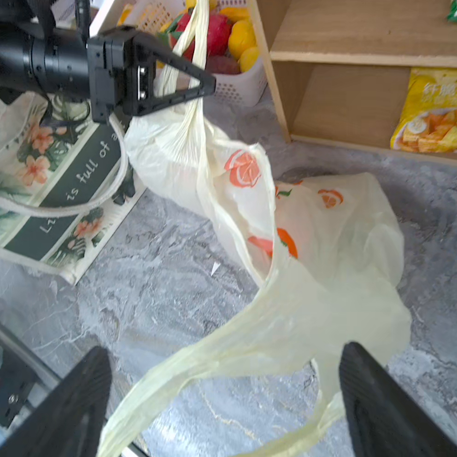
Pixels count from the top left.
How far should you strafe to line up with the cream canvas tote near (30,181)?
A. right 25.1 centimetres
B. left 25.1 centimetres
B
Along the tool's pointing axis, how far past the tip is the cream canvas tote near (30,181)?
A. 31.3 centimetres
B. 46.8 centimetres
A
